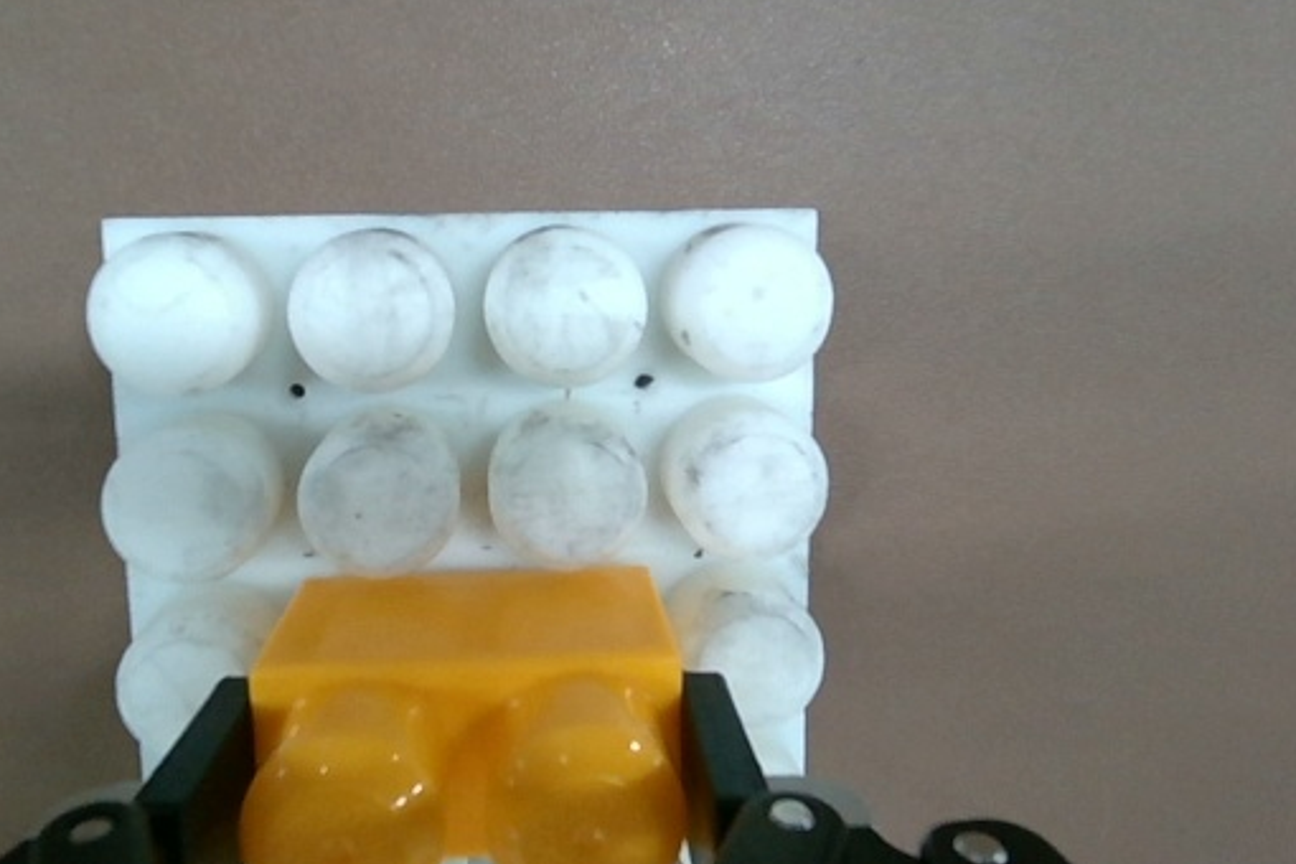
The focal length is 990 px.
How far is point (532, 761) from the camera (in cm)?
12.6
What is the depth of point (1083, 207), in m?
0.19
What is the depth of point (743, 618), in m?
0.17
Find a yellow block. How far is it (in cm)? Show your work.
Pixel: (445, 715)
Edge pixels: (259, 756), (678, 738)
Size in pixels = sqrt((678 - 259)**2 + (756 - 738)**2) = 419 px
Actual size ~ 5.7 cm
Depth = focal length * actual size / size in pixels = 990 * 5.7 / 419 = 13.5 cm
